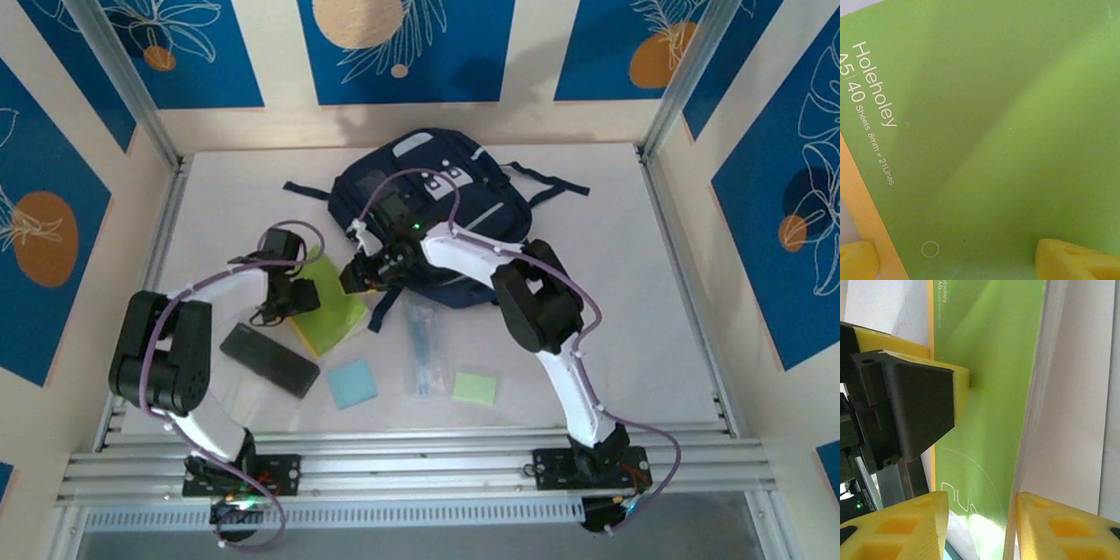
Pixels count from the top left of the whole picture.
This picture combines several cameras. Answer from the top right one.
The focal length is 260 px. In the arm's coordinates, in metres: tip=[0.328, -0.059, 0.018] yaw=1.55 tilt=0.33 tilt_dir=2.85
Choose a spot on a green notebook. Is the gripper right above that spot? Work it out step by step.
Green notebook: at (1001, 131)
Spot straight below the gripper: (954, 252)
Error right in the picture ≈ 0.016 m
Error up in the picture ≈ 0.043 m
Picture right, in the arm's axes = (cos(yaw), sin(yaw)) = (cos(1.55), sin(1.55)) = (0.021, 1.000)
Picture up, in the arm's axes = (-sin(yaw), cos(yaw)) = (-1.000, 0.021)
Move = error right · picture right + error up · picture up = 0.016 · (0.021, 1.000) + 0.043 · (-1.000, 0.021) = (-0.043, 0.017) m
New position = tip + move = (0.328, -0.059) + (-0.043, 0.017) = (0.285, -0.042) m
Length of the move = √((-0.043)² + 0.017²) = 0.046 m
Lined up (within 0.02 m)? 0.046 ≥ 0.02, so no
